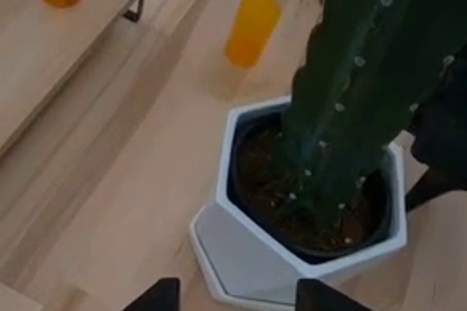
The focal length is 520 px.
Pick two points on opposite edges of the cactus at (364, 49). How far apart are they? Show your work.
Actual span: about 6.6 cm
Edges: (316, 27), (437, 84)
Apparent span = sqrt((437 - 316)^2 + (84 - 27)^2) = 134 px
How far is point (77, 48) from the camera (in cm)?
47.1
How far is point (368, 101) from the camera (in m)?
0.251
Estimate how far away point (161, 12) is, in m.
0.570
